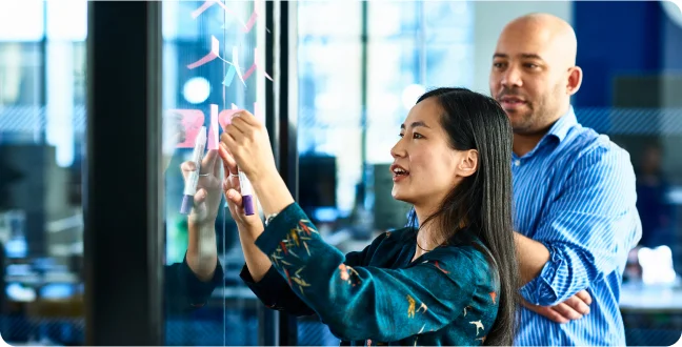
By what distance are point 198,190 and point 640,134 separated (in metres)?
6.77

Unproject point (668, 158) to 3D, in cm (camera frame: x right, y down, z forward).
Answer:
(318, -15, 728)

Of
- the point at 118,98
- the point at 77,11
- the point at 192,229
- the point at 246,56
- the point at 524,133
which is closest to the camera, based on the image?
the point at 118,98

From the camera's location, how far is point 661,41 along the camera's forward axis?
7203mm

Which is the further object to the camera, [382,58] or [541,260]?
[382,58]

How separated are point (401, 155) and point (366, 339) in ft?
0.95

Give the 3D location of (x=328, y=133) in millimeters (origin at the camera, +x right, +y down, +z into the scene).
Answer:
(-133, -445, 8234)

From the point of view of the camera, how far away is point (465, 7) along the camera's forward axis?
8.05 m

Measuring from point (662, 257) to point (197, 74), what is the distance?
512 cm

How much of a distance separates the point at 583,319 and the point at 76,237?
7.97m

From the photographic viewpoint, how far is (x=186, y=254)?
111 cm

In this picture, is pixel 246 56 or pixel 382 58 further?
pixel 382 58

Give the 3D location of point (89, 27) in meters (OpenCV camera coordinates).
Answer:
(-0.25, -0.15, 0.75)

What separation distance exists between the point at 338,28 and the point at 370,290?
24.9ft

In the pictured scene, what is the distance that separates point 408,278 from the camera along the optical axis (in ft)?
3.41

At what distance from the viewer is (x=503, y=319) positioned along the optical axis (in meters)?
1.21

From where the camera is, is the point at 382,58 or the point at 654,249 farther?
the point at 382,58

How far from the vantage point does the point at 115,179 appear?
743 mm

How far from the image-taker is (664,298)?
15.3 feet

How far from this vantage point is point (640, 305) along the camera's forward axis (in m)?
4.52

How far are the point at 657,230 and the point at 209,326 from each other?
656 centimetres

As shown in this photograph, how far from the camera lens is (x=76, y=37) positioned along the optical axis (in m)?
8.98

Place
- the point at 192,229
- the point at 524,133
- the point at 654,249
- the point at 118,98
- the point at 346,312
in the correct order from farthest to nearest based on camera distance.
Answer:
1. the point at 654,249
2. the point at 524,133
3. the point at 192,229
4. the point at 346,312
5. the point at 118,98
